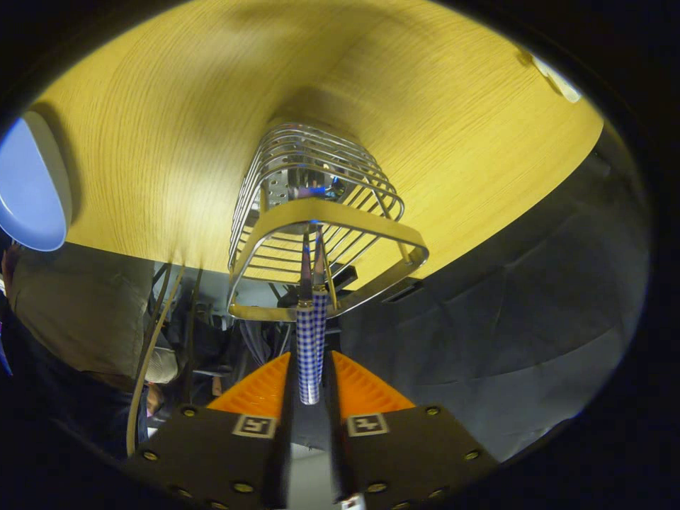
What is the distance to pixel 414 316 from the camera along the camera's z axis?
0.887 m

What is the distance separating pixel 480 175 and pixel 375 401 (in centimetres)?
29.2

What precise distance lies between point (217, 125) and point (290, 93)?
0.066 meters

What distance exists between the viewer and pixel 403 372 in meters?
0.817

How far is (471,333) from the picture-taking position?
2.173 ft

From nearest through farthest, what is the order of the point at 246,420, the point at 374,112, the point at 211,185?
the point at 246,420 < the point at 374,112 < the point at 211,185

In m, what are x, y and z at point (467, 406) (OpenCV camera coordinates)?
(0.468, 0.588, 0.542)

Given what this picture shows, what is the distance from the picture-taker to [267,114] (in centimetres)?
14.6

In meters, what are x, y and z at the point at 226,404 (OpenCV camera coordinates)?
(-0.045, 0.071, 0.068)

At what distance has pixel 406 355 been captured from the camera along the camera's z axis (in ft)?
2.747

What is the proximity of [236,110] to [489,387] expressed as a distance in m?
0.937

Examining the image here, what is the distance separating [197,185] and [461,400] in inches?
37.62

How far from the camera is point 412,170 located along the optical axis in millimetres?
226

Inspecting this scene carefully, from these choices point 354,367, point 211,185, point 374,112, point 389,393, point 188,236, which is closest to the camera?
point 389,393

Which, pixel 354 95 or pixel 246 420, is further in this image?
pixel 354 95

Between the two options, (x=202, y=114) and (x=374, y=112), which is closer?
(x=202, y=114)

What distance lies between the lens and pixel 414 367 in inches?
30.81

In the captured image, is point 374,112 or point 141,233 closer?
point 374,112

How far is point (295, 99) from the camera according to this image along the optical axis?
140 millimetres

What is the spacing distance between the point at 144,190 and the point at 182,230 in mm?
86

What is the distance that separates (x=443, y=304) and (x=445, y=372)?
296mm

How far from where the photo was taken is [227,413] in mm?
56

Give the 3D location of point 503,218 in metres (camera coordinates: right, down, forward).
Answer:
(0.286, -0.075, 0.325)
